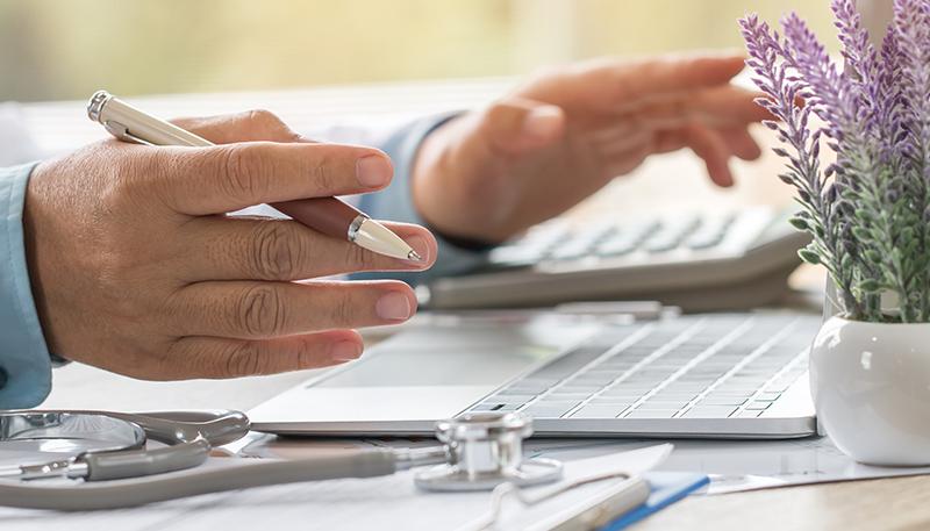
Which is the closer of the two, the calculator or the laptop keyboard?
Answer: the laptop keyboard
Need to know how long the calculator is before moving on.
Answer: approximately 8.1 in
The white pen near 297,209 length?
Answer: approximately 5.3 in
